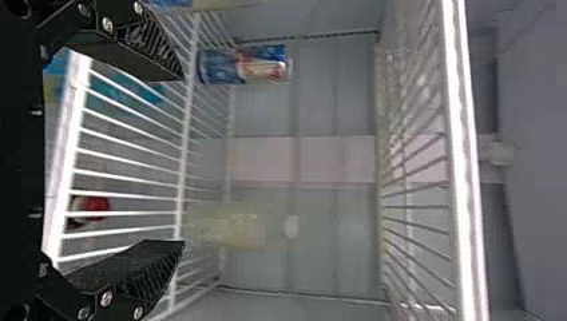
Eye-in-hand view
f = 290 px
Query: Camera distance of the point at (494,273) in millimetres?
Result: Approx. 454 millimeters.
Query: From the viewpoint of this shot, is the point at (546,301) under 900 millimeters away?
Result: Yes.
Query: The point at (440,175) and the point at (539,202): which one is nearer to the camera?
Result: The point at (539,202).
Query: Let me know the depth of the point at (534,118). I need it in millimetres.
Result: Approx. 396 millimeters.
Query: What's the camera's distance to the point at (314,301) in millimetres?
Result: Approx. 447 millimeters.
